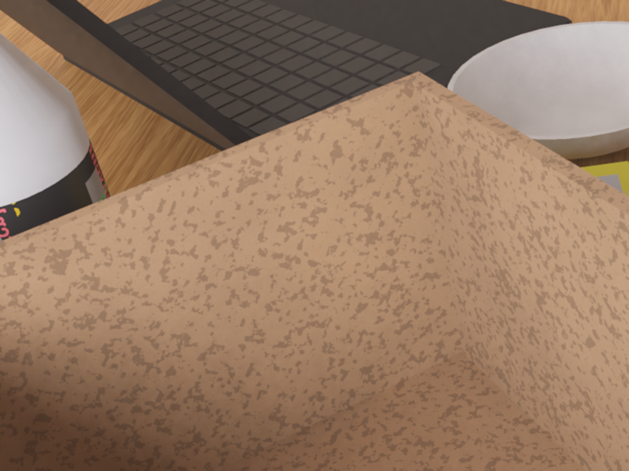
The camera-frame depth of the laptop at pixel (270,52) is 691 mm.
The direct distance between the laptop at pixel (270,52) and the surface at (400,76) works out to 107 mm.
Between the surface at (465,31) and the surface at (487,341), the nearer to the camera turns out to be the surface at (487,341).
